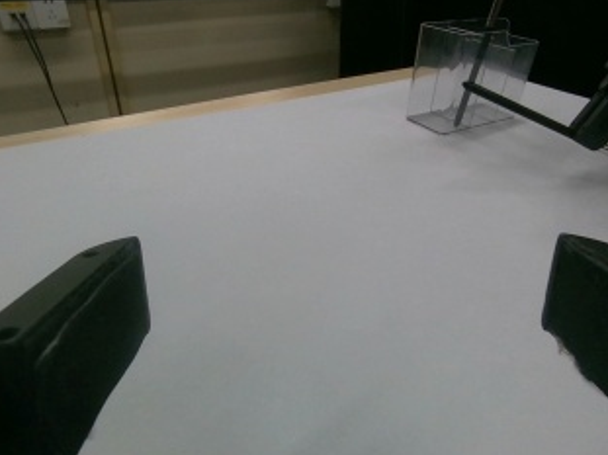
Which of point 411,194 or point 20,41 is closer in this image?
point 411,194

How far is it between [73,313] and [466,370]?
18.7cm

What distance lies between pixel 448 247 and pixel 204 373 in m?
0.18

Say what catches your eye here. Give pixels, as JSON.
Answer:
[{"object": "clear holder", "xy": [476, 73]}]

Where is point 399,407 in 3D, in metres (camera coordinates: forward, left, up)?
(0.186, -0.042, -0.079)

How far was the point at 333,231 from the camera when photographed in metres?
0.29

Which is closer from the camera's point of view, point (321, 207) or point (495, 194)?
point (321, 207)

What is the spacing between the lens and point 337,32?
180.8 cm

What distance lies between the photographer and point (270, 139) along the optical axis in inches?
16.52

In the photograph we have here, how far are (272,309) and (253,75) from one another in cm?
159.8

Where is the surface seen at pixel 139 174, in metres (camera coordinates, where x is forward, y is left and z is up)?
(0.352, 0.137, 0.044)

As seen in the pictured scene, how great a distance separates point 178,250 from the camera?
0.27 m

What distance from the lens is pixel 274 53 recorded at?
168.9cm

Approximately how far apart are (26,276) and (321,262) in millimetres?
174

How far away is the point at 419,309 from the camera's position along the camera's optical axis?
0.24m

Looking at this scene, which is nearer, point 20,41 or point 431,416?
point 431,416

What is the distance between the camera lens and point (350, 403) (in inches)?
7.35

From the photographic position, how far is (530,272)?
26.6cm
